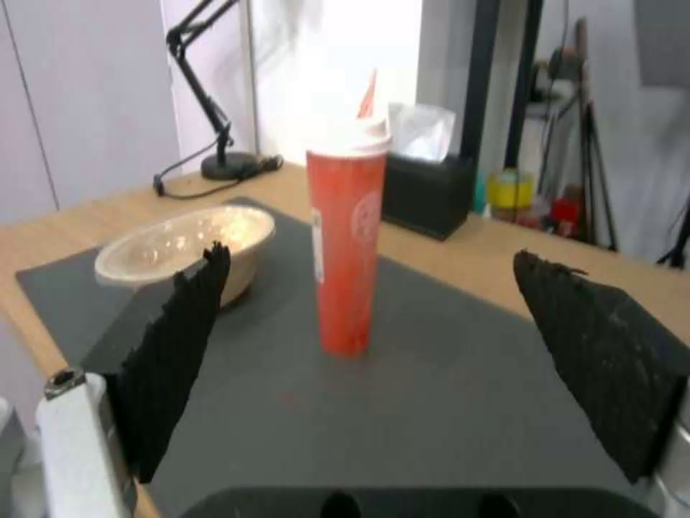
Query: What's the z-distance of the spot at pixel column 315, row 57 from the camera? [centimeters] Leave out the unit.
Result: 88.6
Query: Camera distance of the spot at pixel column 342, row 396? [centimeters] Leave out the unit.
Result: 33.7
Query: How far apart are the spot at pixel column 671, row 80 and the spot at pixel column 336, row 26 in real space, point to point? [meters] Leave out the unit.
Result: 1.389
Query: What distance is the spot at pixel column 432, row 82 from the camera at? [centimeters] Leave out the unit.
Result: 78.7
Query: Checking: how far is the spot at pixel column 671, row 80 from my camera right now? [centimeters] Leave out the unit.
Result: 134.7
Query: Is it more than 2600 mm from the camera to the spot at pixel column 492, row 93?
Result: No.
